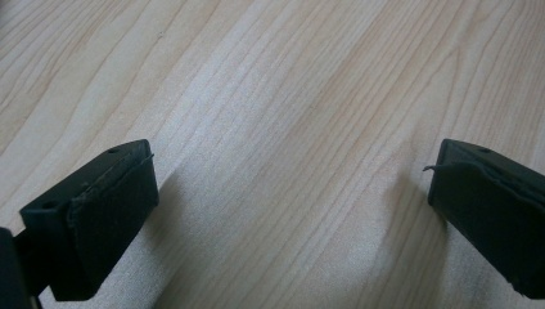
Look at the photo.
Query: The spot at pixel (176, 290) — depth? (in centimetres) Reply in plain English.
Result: Seen from the camera, the spot at pixel (176, 290) lies at a depth of 8.4 centimetres.
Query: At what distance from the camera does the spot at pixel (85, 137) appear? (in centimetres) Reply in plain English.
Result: The depth of the spot at pixel (85, 137) is 10.4 centimetres.
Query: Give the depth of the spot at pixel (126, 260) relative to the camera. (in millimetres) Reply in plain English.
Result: The spot at pixel (126, 260) is at a depth of 87 millimetres.
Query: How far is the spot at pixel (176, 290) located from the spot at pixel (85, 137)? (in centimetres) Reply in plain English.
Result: In the real scene, the spot at pixel (176, 290) and the spot at pixel (85, 137) are separated by 6.6 centimetres, point to point.
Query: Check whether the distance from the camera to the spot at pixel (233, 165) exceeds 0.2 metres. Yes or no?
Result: No
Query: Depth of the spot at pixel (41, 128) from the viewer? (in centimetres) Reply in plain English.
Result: In this image, the depth of the spot at pixel (41, 128) is roughly 10.6 centimetres.
